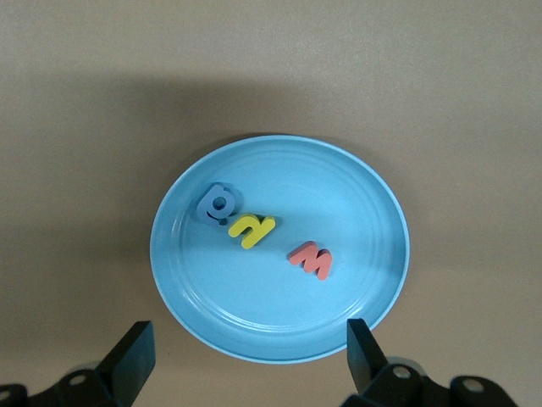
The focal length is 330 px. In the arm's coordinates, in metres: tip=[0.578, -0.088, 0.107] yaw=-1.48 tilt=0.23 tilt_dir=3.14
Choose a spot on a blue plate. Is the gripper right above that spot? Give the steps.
Blue plate: pixel (251, 304)
Spot straight below the gripper: (260, 239)
Error right in the image ≈ -0.010 m
Error up in the image ≈ -0.065 m
Image right, in the arm's axes = (cos(yaw), sin(yaw)) = (cos(-1.48), sin(-1.48)) = (0.091, -0.996)
Image up, in the arm's axes = (-sin(yaw), cos(yaw)) = (0.996, 0.091)
Move = error right × image right + error up × image up = -0.010 × (0.091, -0.996) + (-0.065) × (0.996, 0.091) = (-0.066, 0.004) m
New position = tip + move = (0.578, -0.088) + (-0.066, 0.004) = (0.512, -0.084) m
Distance to move = √((-0.066)² + 0.004²) = 0.066 m
Lined up (within 0.02 m)? 0.066 ≥ 0.02, so no
